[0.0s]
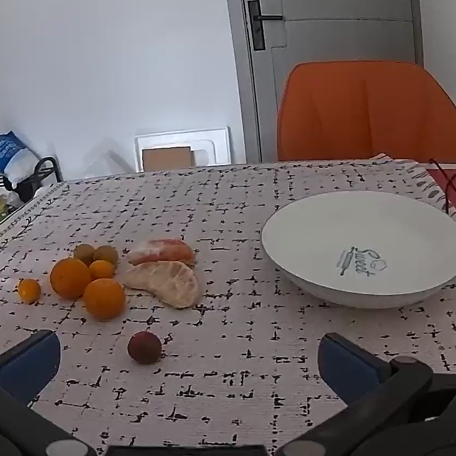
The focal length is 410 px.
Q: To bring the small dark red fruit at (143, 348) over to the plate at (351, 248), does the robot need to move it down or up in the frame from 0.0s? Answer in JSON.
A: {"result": "up"}
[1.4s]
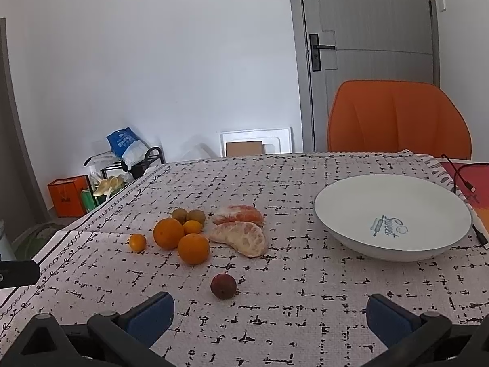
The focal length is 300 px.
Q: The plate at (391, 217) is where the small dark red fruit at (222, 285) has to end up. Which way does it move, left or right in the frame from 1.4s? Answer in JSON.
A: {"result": "right"}
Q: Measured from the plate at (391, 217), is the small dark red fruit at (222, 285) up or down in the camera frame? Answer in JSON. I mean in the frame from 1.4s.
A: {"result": "down"}
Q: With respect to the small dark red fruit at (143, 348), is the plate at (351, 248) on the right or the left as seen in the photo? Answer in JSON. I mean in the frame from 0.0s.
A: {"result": "right"}
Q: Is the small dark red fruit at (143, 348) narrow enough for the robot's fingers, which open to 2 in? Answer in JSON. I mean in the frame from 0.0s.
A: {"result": true}
